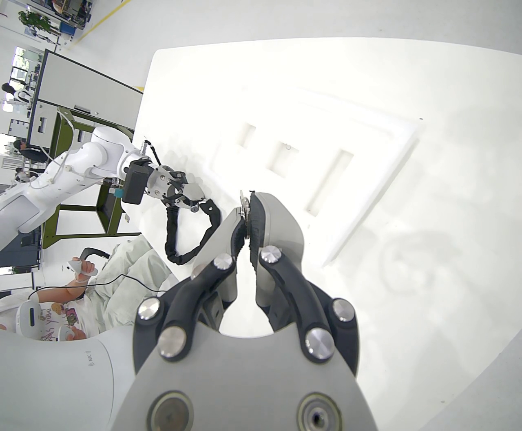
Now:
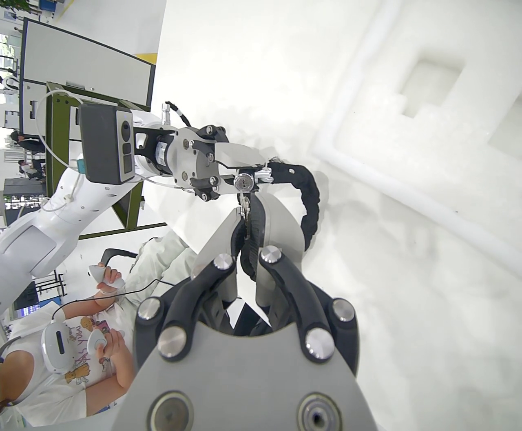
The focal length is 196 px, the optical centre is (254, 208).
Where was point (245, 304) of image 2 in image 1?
hidden
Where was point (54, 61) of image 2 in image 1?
[67, 87]
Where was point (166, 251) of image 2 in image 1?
[134, 250]
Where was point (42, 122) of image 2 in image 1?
[48, 136]
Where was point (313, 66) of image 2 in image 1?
[216, 124]
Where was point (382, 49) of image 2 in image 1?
[231, 120]
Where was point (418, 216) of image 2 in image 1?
hidden
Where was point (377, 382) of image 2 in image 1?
[243, 325]
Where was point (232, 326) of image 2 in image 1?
hidden
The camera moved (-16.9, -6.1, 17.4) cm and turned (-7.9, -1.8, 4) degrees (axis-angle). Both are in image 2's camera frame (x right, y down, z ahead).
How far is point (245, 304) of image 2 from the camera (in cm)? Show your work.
Same point in image 1: hidden, so can't triangulate
Depth by eye ≈ 71.9 cm
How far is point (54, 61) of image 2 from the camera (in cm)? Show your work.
Same point in image 1: (67, 87)
Lens distortion: too large to triangulate
Depth by eye ≈ 107.7 cm
